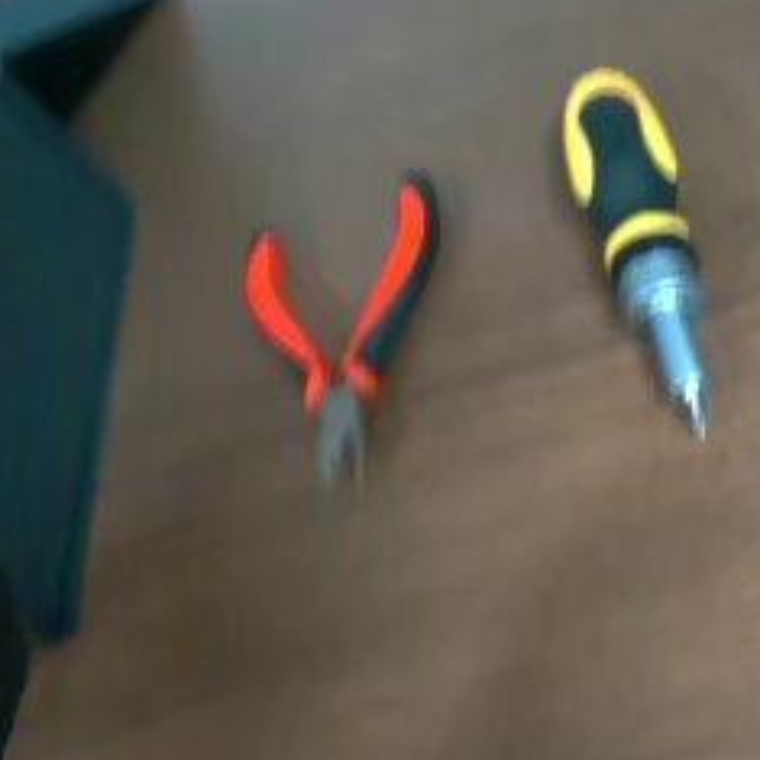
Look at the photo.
Prompt: Does the screwdriver located at (x=616, y=137) measure less than 1 cm from side to side? True or false?
Response: false

Prompt: Where along the depth axis is the orange-handled pliers located at (x=344, y=383), counting from the camera (centimeters)? Digits only.
Response: 31.3

